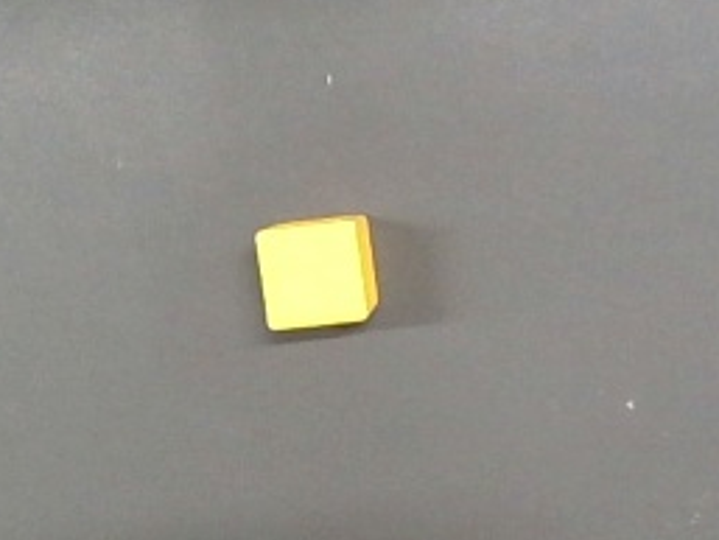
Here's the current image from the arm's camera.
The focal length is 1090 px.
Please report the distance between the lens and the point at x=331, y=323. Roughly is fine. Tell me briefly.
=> Somewhere near 54 centimetres.
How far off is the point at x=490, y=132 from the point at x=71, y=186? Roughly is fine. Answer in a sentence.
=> I get 23 centimetres.
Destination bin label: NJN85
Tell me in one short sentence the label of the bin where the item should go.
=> The item should go in the bin labelled NJN85.
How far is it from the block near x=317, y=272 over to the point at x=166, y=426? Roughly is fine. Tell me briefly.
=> Just about 14 centimetres.
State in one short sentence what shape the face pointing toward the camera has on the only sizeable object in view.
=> It is roughly square.
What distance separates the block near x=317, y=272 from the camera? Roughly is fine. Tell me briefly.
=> Estimated at 54 centimetres.
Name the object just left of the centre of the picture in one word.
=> Block
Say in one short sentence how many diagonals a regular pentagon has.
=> A regular pentagon has five diagonals.
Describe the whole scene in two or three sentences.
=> A single yellow block sits on a plain grey surface, casting a soft shadow to its right. A few tiny pale specks are scattered on the surface, which is otherwise empty.
